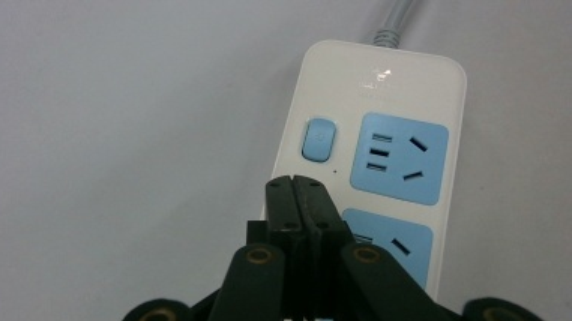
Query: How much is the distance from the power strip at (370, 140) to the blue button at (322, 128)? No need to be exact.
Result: 2 centimetres
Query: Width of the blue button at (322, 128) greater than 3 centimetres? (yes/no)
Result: No
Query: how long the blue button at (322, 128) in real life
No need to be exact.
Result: 2 centimetres
